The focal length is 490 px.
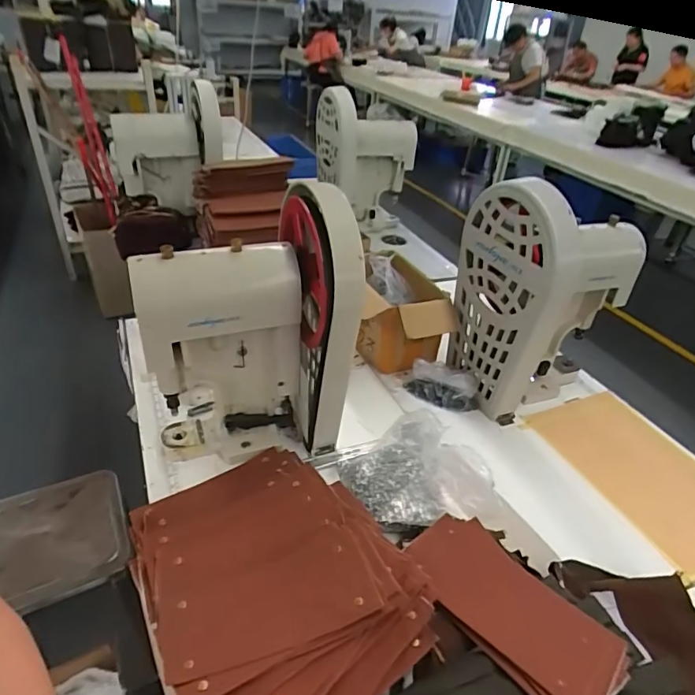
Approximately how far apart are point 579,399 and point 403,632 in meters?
0.70

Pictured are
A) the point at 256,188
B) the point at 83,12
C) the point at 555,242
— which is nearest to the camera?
the point at 555,242

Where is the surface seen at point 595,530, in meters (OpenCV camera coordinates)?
(0.423, 0.312, 0.844)

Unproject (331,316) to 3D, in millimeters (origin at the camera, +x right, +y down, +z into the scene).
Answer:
(-25, -48, 756)

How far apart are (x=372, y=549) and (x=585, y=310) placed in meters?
0.68

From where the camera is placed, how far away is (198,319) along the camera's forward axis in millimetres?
726

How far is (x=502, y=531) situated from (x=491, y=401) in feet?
1.07

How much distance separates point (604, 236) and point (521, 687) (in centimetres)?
77.0

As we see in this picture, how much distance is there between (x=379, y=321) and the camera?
1.07m

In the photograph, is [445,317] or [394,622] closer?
[394,622]

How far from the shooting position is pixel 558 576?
2.257 feet

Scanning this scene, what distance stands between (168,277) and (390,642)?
568 mm

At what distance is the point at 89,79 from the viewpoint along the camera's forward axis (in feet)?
6.67

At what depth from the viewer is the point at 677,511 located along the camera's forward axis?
2.817ft

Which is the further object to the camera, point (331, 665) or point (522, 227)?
point (522, 227)

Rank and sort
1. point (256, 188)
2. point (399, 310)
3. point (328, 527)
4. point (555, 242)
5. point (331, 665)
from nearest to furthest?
point (331, 665) < point (328, 527) < point (555, 242) < point (399, 310) < point (256, 188)

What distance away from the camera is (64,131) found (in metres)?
2.33

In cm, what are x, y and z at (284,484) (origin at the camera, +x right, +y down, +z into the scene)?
(-9.8, 21.4, 77.5)

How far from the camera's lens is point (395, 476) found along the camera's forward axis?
32.09 inches

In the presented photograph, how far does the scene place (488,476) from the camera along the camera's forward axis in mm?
743

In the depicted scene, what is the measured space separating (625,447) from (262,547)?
0.72 m

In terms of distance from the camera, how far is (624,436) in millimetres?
979

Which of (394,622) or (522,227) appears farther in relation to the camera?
(522,227)
